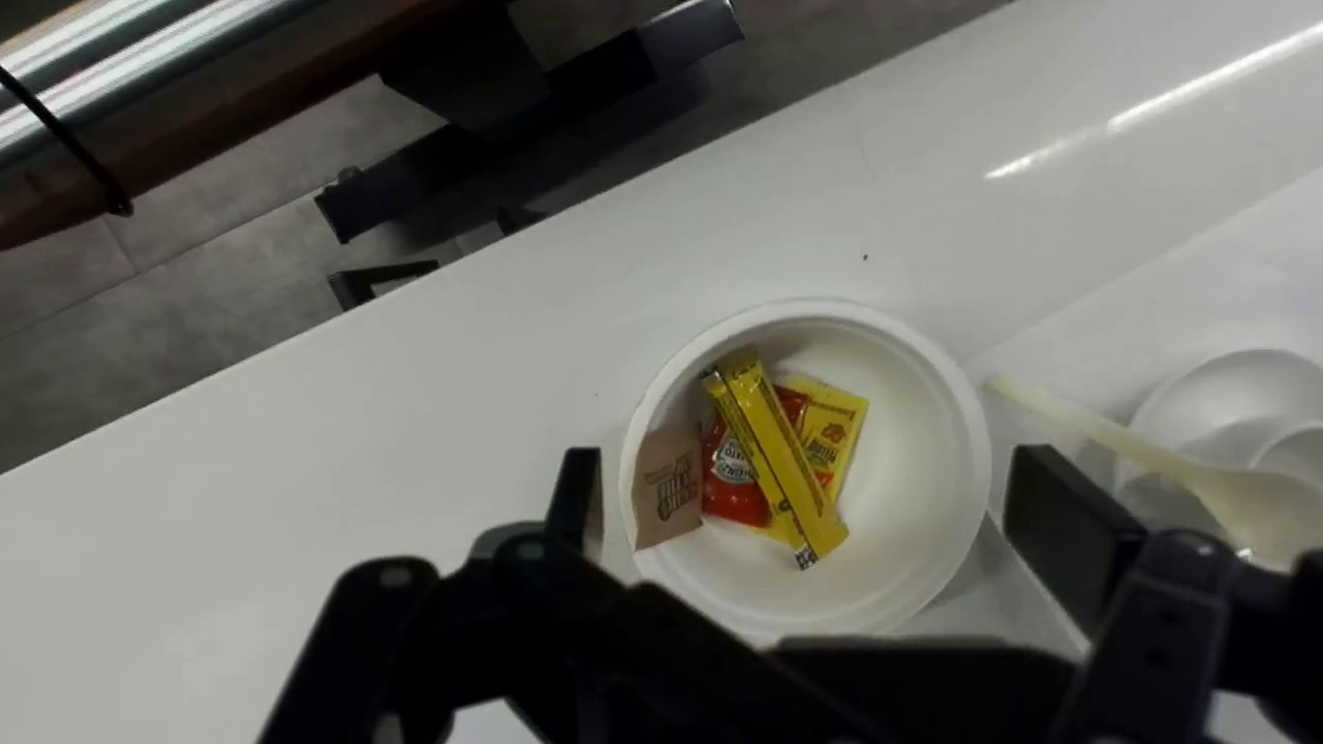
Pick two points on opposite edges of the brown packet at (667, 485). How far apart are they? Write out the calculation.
Physical size ≈ 4.7 cm
Opposite edges: (667, 428), (667, 539)
Apparent size = 539 − 428 = 111 px
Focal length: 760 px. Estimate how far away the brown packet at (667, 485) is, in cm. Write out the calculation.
Distance from the camera = focal length × physical size / apparent size = 760 × 4.7 / 111 = 32.2 cm
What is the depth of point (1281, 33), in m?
0.336
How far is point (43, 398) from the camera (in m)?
1.308
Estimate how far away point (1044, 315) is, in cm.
35.8
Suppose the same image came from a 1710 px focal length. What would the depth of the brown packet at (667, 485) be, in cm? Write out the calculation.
Distance from the camera = focal length × physical size / apparent size = 1710 × 4.7 / 111 = 72.4 cm
